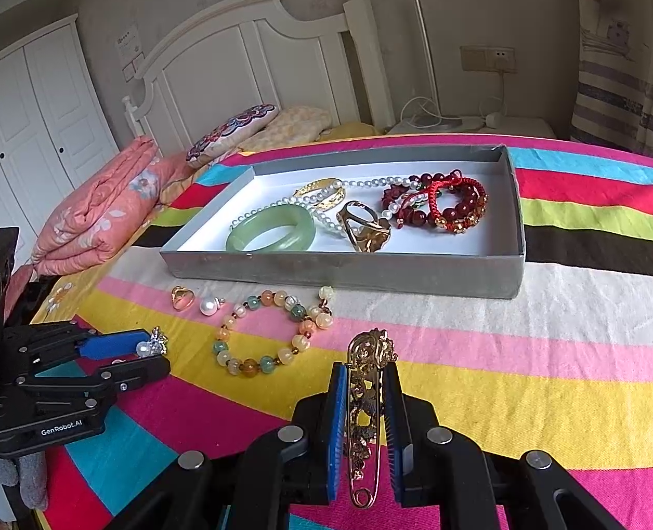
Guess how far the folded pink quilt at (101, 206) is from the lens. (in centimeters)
89.2cm.
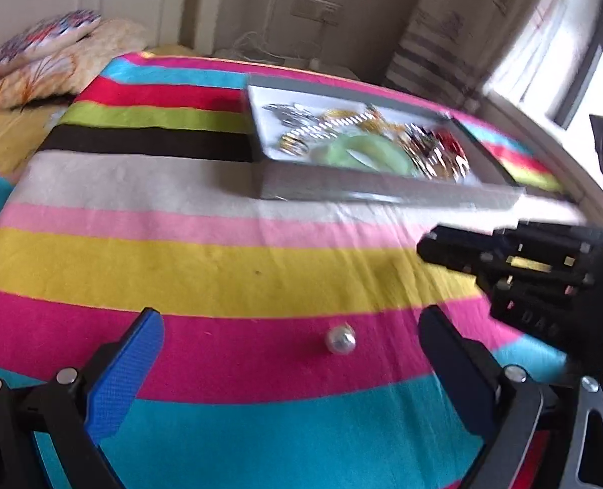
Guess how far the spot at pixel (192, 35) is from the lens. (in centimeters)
82.9cm.
